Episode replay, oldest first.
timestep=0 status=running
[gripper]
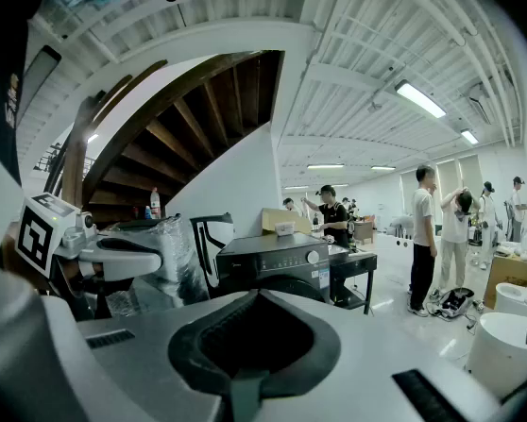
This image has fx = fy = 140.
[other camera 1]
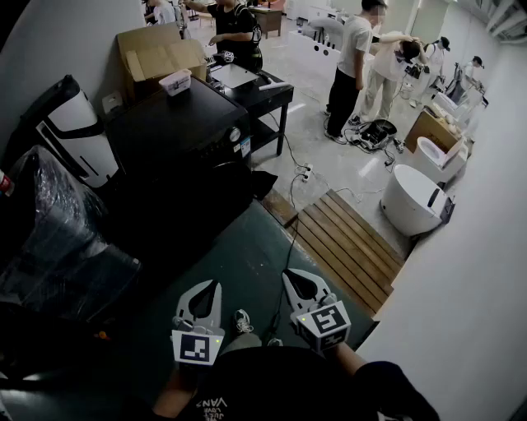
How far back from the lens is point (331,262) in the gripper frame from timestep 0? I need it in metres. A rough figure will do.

Approximately 1.1 m

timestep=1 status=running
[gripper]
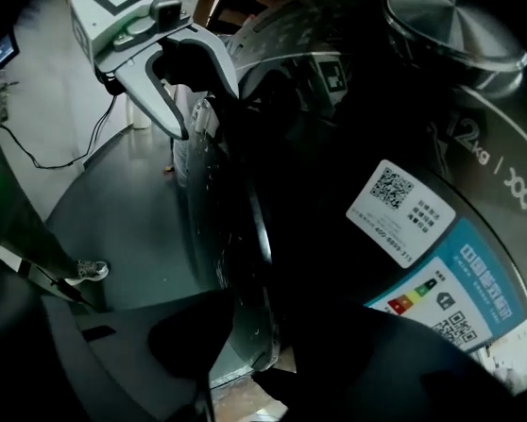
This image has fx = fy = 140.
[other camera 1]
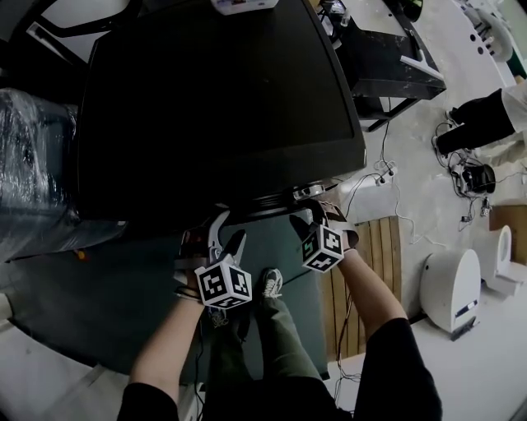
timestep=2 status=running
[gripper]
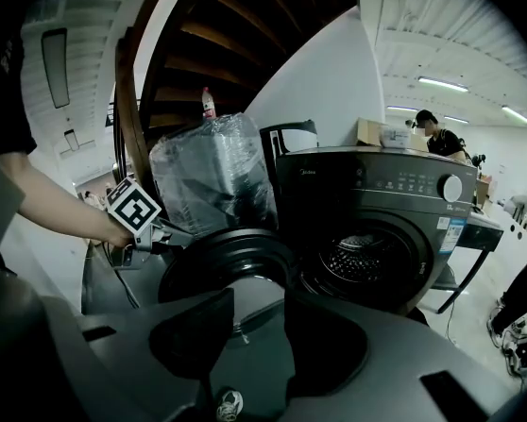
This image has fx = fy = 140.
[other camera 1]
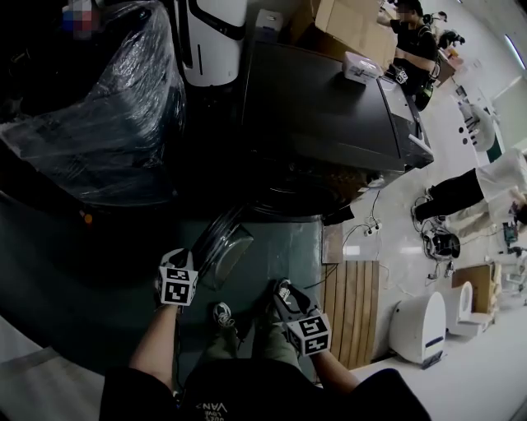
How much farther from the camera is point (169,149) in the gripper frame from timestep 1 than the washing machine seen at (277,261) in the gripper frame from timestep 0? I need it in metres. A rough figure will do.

1.1 m

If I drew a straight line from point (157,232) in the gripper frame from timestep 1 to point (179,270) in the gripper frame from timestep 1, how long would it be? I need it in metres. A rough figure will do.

Approximately 0.3 m

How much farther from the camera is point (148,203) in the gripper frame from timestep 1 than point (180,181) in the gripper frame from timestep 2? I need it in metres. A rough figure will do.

0.2 m

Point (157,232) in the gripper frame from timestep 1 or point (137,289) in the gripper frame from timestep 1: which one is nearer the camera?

Point (137,289) in the gripper frame from timestep 1

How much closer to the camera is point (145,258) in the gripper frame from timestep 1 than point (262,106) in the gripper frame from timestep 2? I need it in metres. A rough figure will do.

1.0 m

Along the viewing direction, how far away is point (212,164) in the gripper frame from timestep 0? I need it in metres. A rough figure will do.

Approximately 2.0 m

